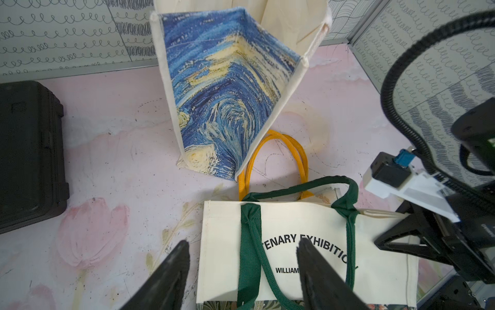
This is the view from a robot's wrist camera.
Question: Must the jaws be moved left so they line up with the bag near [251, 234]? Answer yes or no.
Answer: No.

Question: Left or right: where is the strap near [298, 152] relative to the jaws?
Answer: right

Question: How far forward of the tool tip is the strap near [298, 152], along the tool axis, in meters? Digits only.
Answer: 0.335

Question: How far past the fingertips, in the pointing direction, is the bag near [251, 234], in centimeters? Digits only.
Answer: 14.5

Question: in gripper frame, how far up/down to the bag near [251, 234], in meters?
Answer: down 0.168

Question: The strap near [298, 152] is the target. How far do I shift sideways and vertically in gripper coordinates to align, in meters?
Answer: right 0.139 and down 0.117

